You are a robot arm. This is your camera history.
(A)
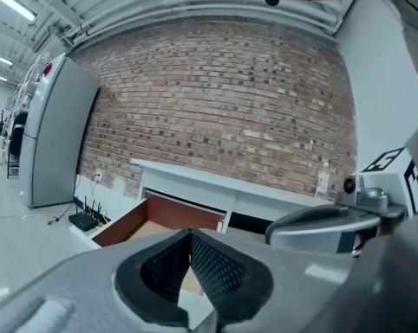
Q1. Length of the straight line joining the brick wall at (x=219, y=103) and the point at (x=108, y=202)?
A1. 1340mm

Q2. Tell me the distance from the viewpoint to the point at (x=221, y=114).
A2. 961mm

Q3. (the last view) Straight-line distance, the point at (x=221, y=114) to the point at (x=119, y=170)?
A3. 1020mm

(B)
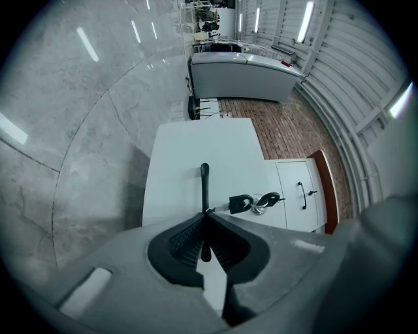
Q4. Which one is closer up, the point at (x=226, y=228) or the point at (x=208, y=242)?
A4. The point at (x=226, y=228)

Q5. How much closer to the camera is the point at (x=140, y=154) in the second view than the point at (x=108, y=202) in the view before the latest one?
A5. 776mm

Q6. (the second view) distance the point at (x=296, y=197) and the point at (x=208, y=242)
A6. 417mm

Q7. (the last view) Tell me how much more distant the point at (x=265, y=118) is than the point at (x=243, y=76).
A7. 212mm

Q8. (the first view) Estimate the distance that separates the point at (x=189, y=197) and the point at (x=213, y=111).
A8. 776mm

